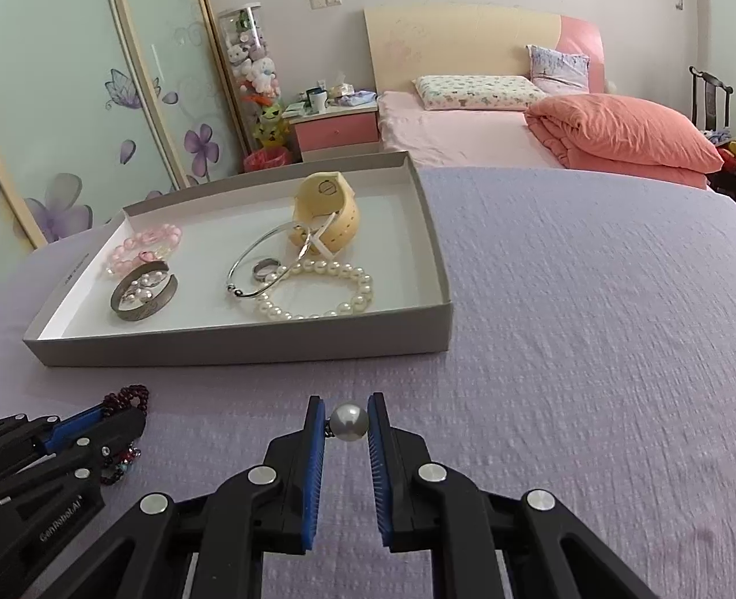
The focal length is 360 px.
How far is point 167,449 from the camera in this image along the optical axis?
0.510ft

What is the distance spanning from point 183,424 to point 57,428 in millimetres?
75

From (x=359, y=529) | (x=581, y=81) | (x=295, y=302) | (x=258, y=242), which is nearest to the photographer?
(x=359, y=529)

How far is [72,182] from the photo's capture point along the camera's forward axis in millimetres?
767

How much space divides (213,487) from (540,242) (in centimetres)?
26.6

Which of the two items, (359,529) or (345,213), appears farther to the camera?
(345,213)

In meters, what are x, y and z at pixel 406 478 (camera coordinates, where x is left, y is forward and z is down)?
(-0.009, 0.073, 0.040)

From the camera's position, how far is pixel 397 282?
22.5cm

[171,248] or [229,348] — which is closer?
[229,348]

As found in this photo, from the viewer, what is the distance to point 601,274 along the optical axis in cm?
21.5

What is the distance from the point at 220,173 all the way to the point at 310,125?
55.9 cm

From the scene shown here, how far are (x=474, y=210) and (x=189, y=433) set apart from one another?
0.268 meters

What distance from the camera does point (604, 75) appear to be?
153.9 centimetres

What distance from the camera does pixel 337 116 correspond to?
1677 millimetres

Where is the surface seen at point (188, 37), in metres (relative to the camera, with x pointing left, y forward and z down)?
(0.908, 1.305, -1.400)

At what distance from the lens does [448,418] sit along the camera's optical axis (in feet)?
0.518

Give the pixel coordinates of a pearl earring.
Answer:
(349, 421)

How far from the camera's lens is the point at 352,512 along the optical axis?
0.425 ft
